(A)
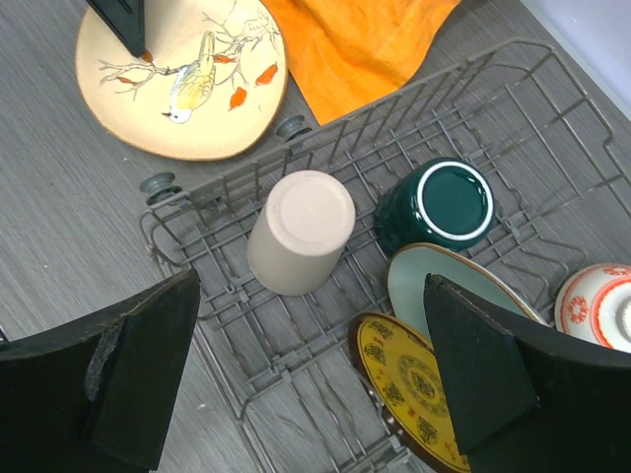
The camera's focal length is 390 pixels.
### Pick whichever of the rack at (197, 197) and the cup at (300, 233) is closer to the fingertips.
cup

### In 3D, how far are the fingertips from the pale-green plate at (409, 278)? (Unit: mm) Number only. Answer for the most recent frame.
192

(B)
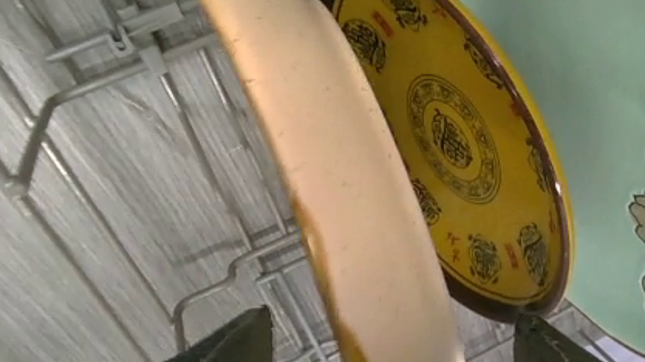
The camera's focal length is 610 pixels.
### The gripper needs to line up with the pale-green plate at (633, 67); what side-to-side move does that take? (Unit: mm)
76 right

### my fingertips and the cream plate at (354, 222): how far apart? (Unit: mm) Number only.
44

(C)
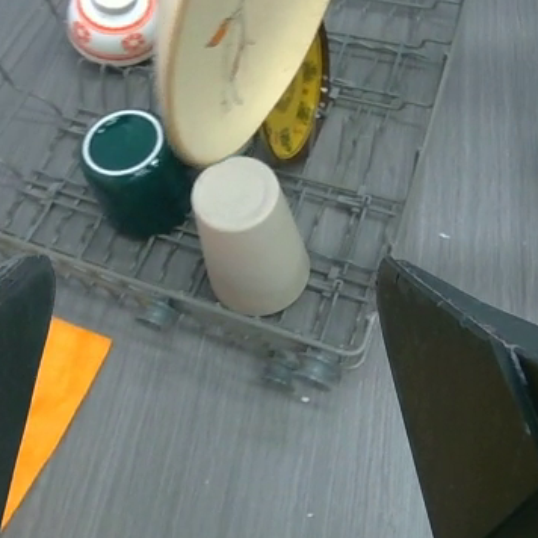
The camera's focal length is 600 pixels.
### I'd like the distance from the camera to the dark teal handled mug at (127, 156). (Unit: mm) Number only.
490

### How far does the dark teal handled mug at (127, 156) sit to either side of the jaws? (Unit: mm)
76 left

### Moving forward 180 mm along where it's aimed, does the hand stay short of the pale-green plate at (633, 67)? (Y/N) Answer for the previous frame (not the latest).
N.

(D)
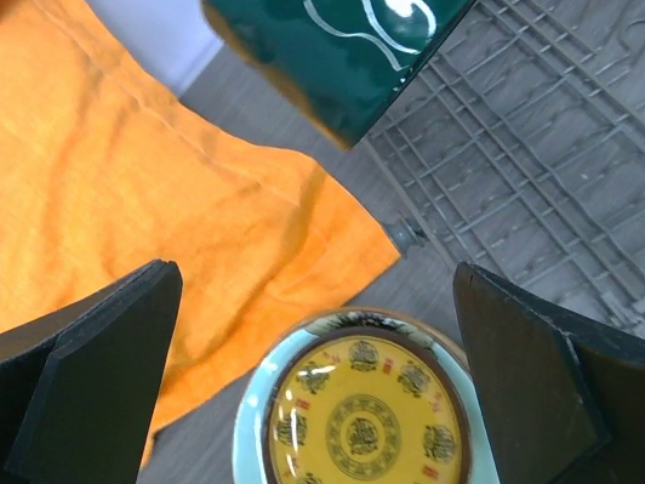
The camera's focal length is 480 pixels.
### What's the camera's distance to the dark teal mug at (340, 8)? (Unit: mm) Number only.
157

